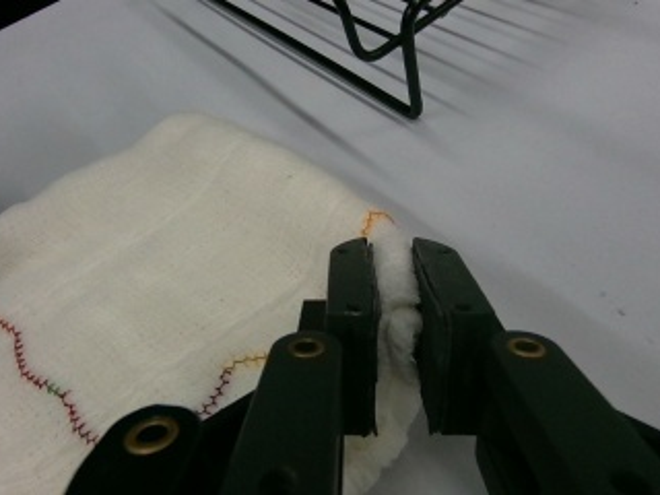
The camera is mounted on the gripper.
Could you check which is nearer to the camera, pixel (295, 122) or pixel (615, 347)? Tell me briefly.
Pixel (615, 347) is closer to the camera.
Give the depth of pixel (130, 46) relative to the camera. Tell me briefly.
Roughly 257 millimeters from the viewpoint.
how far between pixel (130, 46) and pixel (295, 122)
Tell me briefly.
Roughly 138 millimeters.
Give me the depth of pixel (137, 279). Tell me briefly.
Estimated at 123 millimeters.
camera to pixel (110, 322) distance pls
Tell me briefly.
Its depth is about 112 millimeters.
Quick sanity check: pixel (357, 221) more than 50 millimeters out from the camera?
yes
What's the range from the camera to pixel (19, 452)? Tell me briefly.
It's roughly 97 millimeters from the lens.
